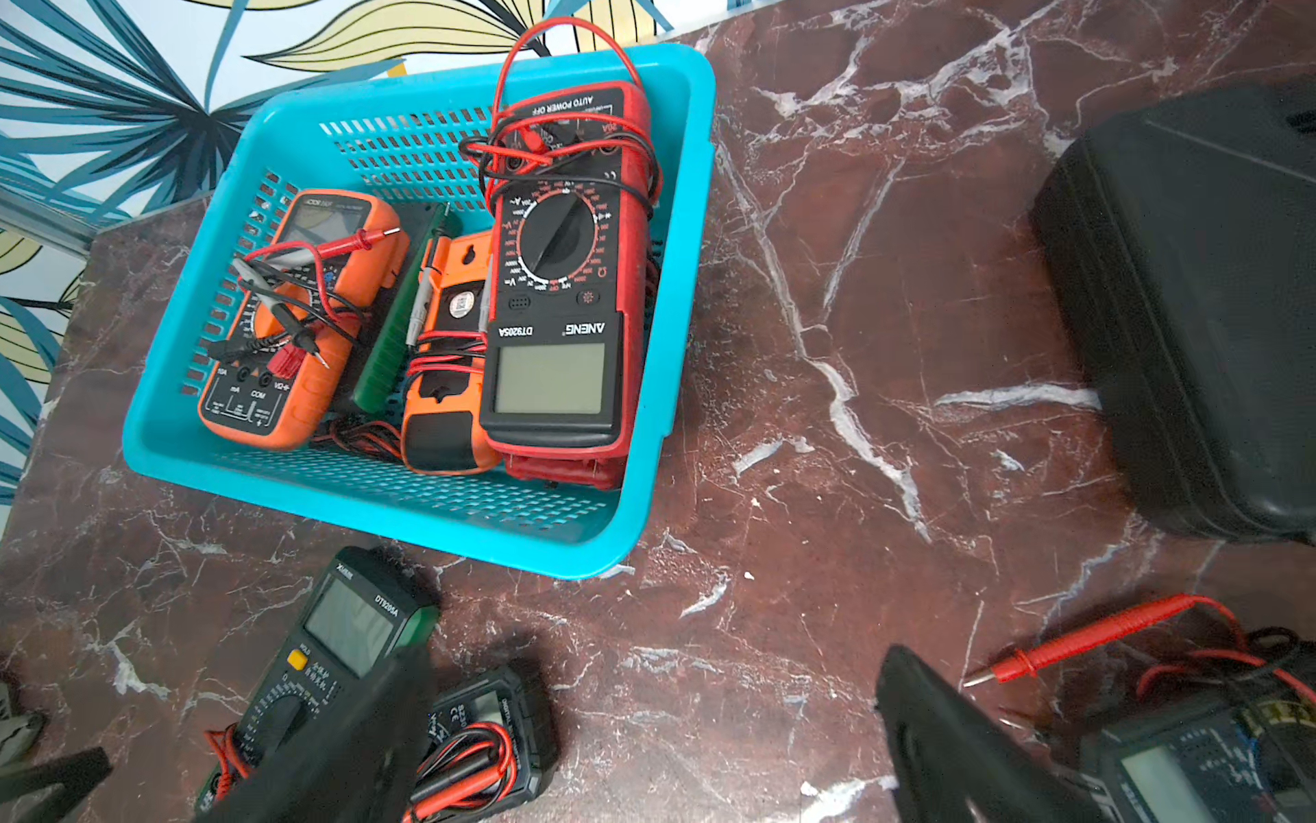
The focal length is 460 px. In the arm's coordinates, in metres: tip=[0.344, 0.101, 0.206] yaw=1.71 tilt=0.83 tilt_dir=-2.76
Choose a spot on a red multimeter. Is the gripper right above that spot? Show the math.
Red multimeter: pixel (564, 361)
Spot straight below the gripper: (732, 611)
Gap right in the image ≈ -0.070 m
Gap up in the image ≈ 0.113 m
Image right, in the arm's axes = (cos(yaw), sin(yaw)) = (cos(1.71), sin(1.71)) = (-0.139, 0.990)
Image up, in the arm's axes = (-sin(yaw), cos(yaw)) = (-0.990, -0.139)
Move = gap right · image right + gap up · image up = -0.070 · (-0.139, 0.990) + 0.113 · (-0.990, -0.139) = (-0.102, -0.085) m
Goal = tip + move = (0.344, 0.101) + (-0.102, -0.085) = (0.242, 0.016) m
Distance to move = √((-0.102)² + (-0.085)²) = 0.133 m
Lined up (within 0.02 m)? 0.133 ≥ 0.02, so no
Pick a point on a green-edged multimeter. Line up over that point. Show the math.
Green-edged multimeter: pixel (367, 612)
Spot straight below the gripper: (732, 611)
Gap right in the image ≈ -0.236 m
Gap up in the image ≈ -0.005 m
Image right, in the arm's axes = (cos(yaw), sin(yaw)) = (cos(1.71), sin(1.71)) = (-0.139, 0.990)
Image up, in the arm's axes = (-sin(yaw), cos(yaw)) = (-0.990, -0.139)
Move = gap right · image right + gap up · image up = -0.236 · (-0.139, 0.990) + (-0.005) · (-0.990, -0.139) = (0.038, -0.233) m
Goal = tip + move = (0.344, 0.101) + (0.038, -0.233) = (0.382, -0.132) m
Distance to move = √(0.038² + (-0.233)²) = 0.236 m
Lined up already (within 0.02 m)? 0.236 ≥ 0.02, so no
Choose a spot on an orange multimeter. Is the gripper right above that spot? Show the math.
Orange multimeter: pixel (445, 441)
Spot straight below the gripper: (732, 611)
Gap right in the image ≈ -0.173 m
Gap up in the image ≈ 0.093 m
Image right, in the arm's axes = (cos(yaw), sin(yaw)) = (cos(1.71), sin(1.71)) = (-0.139, 0.990)
Image up, in the arm's axes = (-sin(yaw), cos(yaw)) = (-0.990, -0.139)
Move = gap right · image right + gap up · image up = -0.173 · (-0.139, 0.990) + 0.093 · (-0.990, -0.139) = (-0.068, -0.184) m
Goal = tip + move = (0.344, 0.101) + (-0.068, -0.184) = (0.276, -0.083) m
Distance to move = √((-0.068)² + (-0.184)²) = 0.196 m
Lined up (within 0.02 m)? 0.196 ≥ 0.02, so no
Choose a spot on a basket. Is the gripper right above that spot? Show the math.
Basket: pixel (372, 135)
Spot straight below the gripper: (732, 611)
Gap right in the image ≈ -0.238 m
Gap up in the image ≈ 0.302 m
Image right, in the arm's axes = (cos(yaw), sin(yaw)) = (cos(1.71), sin(1.71)) = (-0.139, 0.990)
Image up, in the arm's axes = (-sin(yaw), cos(yaw)) = (-0.990, -0.139)
Move = gap right · image right + gap up · image up = -0.238 · (-0.139, 0.990) + 0.302 · (-0.990, -0.139) = (-0.266, -0.278) m
Goal = tip + move = (0.344, 0.101) + (-0.266, -0.278) = (0.078, -0.177) m
Distance to move = √((-0.266)² + (-0.278)²) = 0.385 m
Lined up (within 0.02 m)? 0.385 ≥ 0.02, so no
